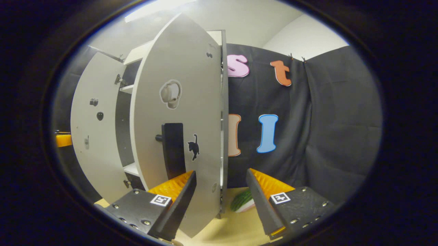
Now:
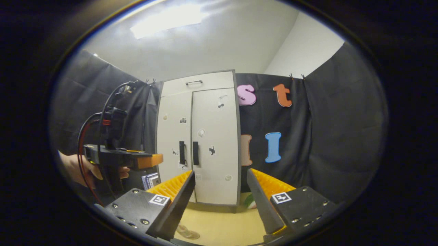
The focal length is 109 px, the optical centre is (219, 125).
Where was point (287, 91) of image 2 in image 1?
[286, 69]
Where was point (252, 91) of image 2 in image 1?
[244, 62]
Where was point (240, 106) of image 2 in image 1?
[228, 77]
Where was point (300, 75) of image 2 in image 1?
[300, 57]
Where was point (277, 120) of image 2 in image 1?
[273, 100]
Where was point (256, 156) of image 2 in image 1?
[246, 144]
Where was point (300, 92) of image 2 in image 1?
[300, 73]
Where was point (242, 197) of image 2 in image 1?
[228, 197]
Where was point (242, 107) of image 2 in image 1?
[231, 79]
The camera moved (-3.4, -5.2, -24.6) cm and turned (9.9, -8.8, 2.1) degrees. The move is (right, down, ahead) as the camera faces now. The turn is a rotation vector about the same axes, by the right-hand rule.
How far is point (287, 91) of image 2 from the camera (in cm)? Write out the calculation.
Same point in image 1: (286, 69)
Lens distortion: too large to triangulate
Estimated depth ~ 96.3 cm
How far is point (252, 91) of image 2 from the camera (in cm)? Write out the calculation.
Same point in image 1: (244, 62)
Lens distortion: too large to triangulate
Estimated depth ~ 98.7 cm
